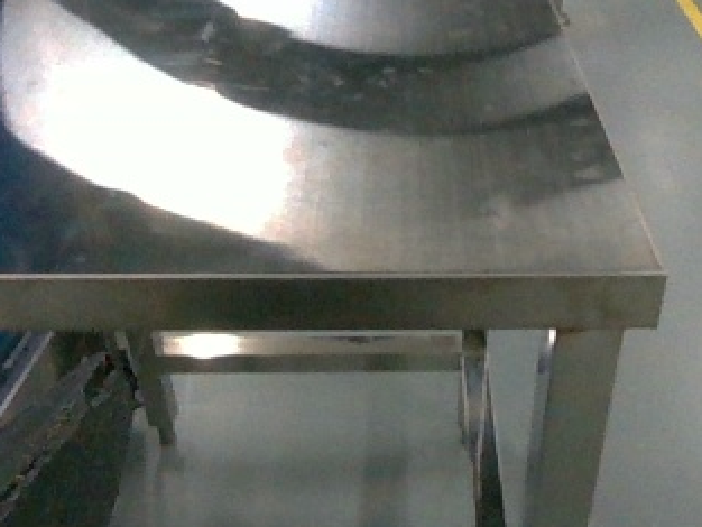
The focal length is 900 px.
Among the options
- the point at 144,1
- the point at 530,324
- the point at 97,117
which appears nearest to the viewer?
the point at 530,324

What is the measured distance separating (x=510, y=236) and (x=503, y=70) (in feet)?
0.746

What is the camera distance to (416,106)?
0.618m

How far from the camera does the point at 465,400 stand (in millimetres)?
1239

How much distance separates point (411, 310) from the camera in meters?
0.468

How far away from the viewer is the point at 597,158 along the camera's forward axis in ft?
1.802

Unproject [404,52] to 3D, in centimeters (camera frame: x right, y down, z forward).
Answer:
(4.3, -16.8, 70.1)

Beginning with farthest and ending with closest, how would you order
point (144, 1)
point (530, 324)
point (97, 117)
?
point (144, 1)
point (97, 117)
point (530, 324)

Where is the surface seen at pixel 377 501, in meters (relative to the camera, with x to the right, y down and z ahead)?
(0.041, 0.342, 1.342)

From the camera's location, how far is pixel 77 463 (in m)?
0.089

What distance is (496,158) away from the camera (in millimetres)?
555

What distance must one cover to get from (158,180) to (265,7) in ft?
1.012

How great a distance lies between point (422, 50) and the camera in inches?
27.58

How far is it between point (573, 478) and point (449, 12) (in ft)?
1.361

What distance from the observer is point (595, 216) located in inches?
19.56

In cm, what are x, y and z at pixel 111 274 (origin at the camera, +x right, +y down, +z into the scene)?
(-12.1, 0.5, 46.6)

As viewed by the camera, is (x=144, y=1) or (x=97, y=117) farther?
(x=144, y=1)

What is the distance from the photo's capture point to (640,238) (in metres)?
0.476

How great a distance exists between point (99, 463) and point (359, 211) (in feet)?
1.371

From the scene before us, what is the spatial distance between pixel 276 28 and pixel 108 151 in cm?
23.3

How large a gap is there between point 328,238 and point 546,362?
0.146m
